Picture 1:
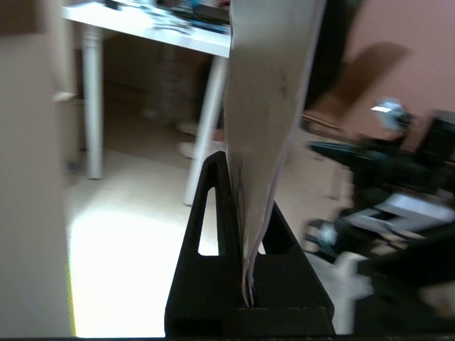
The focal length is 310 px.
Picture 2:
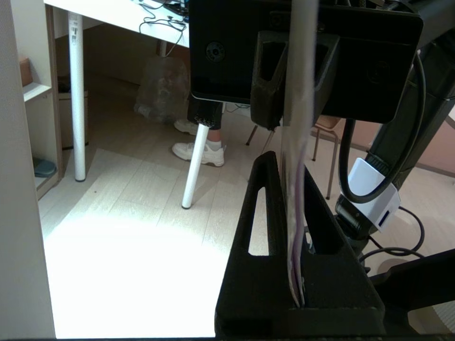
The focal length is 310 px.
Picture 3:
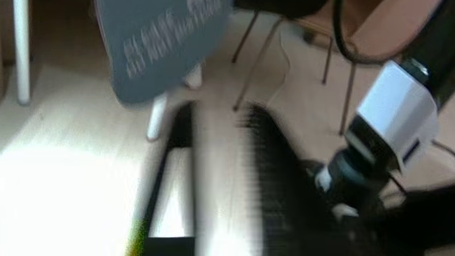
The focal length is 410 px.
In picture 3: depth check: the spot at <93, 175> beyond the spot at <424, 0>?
No
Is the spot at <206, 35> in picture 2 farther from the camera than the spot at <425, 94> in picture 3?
No
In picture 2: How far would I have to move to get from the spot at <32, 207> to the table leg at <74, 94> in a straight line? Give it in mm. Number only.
857
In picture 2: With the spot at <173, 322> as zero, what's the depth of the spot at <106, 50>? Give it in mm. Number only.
1174
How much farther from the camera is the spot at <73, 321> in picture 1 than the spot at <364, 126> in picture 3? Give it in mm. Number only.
88
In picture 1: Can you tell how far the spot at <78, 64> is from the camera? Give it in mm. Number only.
1121
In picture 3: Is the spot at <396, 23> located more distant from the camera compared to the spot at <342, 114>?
Yes
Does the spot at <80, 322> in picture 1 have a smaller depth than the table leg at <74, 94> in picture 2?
Yes
